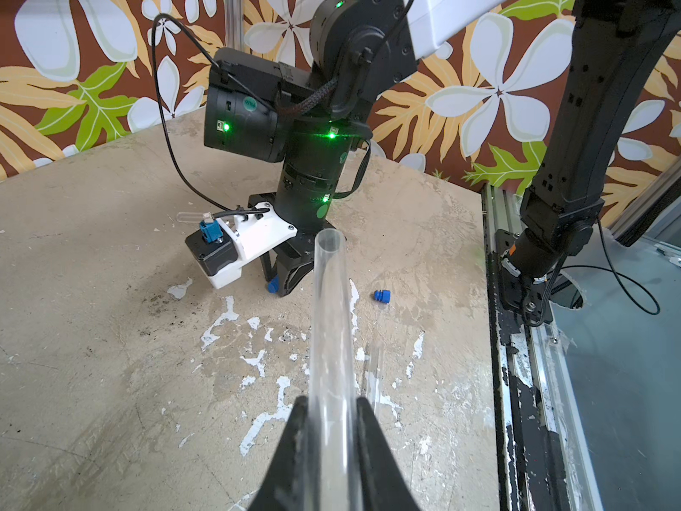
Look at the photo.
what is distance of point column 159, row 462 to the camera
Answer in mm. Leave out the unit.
224
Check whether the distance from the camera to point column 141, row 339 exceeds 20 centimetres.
yes
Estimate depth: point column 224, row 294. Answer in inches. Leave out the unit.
13
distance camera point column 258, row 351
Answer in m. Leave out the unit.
0.30
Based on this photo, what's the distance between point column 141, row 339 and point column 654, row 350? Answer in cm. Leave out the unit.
69
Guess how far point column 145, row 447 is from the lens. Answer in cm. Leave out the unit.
23
